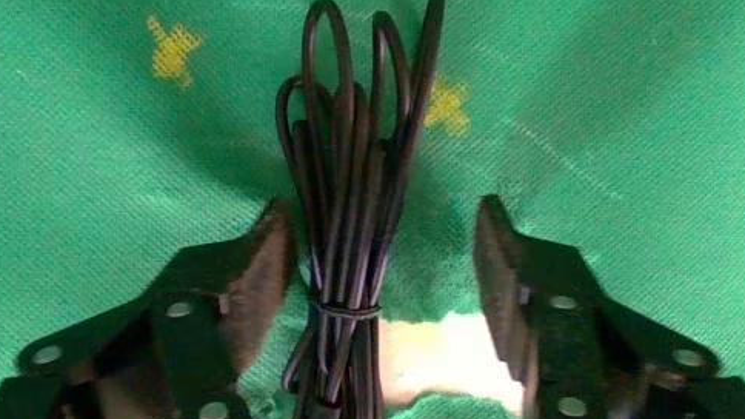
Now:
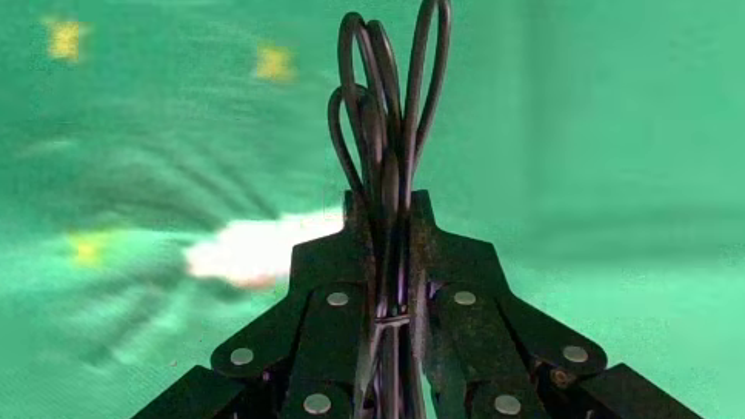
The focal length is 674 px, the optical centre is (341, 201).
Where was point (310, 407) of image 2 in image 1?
on the gripper
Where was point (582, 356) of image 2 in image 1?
on the gripper
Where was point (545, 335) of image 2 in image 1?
on the gripper
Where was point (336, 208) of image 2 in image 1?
hidden
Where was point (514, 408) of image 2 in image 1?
on the gripper
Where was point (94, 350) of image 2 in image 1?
out of view
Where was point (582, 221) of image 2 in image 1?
out of view
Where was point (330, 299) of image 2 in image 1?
on the gripper
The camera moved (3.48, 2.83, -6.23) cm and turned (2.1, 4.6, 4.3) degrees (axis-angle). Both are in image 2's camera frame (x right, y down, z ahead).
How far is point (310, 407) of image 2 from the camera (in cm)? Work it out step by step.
In image 1: it moves with the camera, so can't triangulate
Estimated depth ~ 8.9 cm
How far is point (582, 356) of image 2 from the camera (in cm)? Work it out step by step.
In image 1: it moves with the camera, so can't triangulate
Estimated depth ~ 10.0 cm
